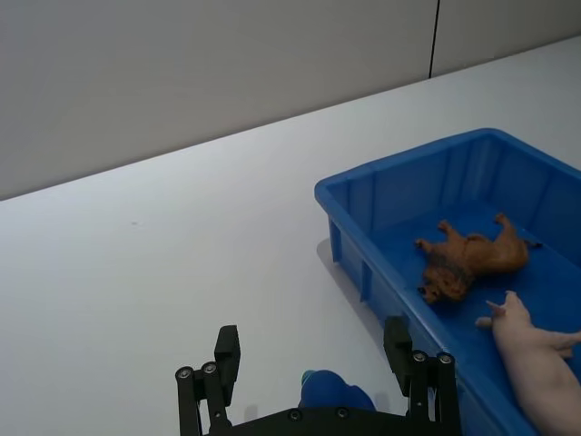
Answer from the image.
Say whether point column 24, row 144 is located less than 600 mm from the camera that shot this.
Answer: Yes
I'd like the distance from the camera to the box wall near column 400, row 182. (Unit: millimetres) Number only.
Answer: 296
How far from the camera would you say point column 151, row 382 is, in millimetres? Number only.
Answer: 240
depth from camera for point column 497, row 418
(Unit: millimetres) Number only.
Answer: 140
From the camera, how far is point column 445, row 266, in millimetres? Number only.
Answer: 242
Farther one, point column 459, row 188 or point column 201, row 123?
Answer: point column 201, row 123
